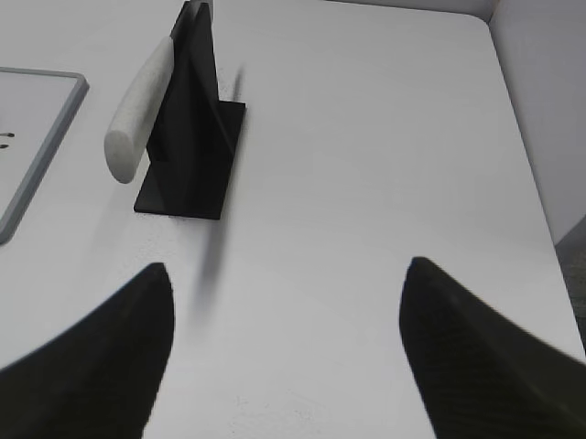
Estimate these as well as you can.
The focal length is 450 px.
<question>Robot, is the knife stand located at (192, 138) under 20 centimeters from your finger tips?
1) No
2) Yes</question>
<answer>1</answer>
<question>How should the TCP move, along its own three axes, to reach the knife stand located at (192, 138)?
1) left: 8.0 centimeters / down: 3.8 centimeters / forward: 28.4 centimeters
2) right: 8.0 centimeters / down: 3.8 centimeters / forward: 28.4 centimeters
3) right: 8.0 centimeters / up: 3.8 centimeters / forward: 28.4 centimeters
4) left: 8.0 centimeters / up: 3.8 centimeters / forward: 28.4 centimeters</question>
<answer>1</answer>
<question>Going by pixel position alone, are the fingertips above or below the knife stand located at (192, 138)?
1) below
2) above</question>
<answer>1</answer>
